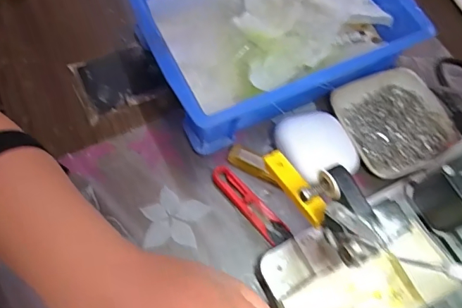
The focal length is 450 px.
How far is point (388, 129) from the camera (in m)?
0.42
